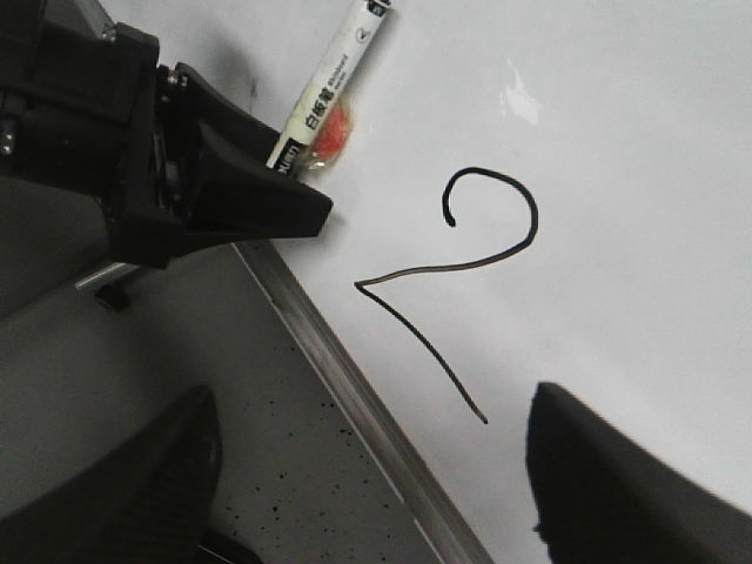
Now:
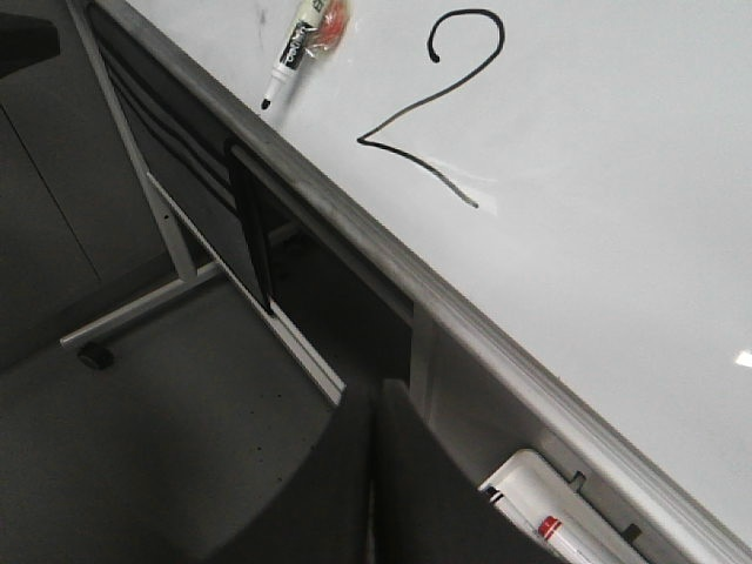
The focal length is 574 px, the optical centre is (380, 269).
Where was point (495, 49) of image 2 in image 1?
[524, 238]
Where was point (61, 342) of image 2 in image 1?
[77, 286]
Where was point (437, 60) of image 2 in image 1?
[453, 224]
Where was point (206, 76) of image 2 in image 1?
hidden
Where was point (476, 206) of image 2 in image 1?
[485, 421]
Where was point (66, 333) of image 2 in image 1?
[82, 276]
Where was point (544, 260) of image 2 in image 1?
hidden
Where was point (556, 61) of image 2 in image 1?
[599, 282]
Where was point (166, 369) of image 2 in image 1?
[181, 315]
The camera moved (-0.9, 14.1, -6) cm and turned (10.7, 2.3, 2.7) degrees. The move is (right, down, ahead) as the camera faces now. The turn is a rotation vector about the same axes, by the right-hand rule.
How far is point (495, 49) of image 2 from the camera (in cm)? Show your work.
In image 1: (524, 238)
Lens distortion: small
Without the rotation = (524, 238) rotated by (-10.7, -2.3, -2.7) degrees = (501, 339)
Disparity in y = 339 - 49 = 290 px
Pixels from centre = 339 - 269 = 70 px
Depth = (focal length * move down - pixels from centre * move ahead) / disparity = (574 * 14.1 - 70 * (-6)) / 290 = (8093.4 - (-420)) / 290 = 8513.4 / 290 = 29.4 cm
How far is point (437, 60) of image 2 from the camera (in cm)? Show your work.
In image 1: (453, 224)
Lens distortion: small
Without the rotation = (453, 224) rotated by (-10.7, -2.3, -2.7) degrees = (430, 329)
Disparity in y = 329 - 60 = 269 px
Pixels from centre = 329 - 269 = 60 px
Depth = (focal length * move down - pixels from centre * move ahead) / disparity = (574 * 14.1 - 60 * (-6)) / 269 = (8093.4 - (-360)) / 269 = 8453.4 / 269 = 31.4 cm
